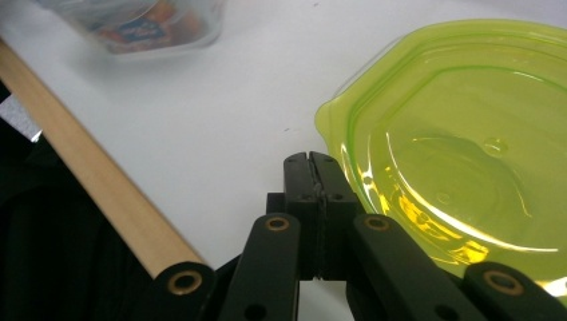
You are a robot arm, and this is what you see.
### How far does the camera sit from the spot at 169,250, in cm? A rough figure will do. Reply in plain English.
The depth of the spot at 169,250 is 18 centimeters.

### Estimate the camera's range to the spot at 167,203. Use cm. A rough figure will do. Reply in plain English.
The depth of the spot at 167,203 is 19 centimeters.

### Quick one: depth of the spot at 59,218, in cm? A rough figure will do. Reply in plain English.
The spot at 59,218 has a depth from the camera of 24 centimeters.

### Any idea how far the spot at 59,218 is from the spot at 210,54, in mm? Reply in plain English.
Going straight from the spot at 59,218 to the spot at 210,54 covers 183 millimeters.

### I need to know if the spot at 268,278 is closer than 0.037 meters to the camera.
no

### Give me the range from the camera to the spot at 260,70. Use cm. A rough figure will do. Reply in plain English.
The camera sees the spot at 260,70 at a depth of 21 centimeters.

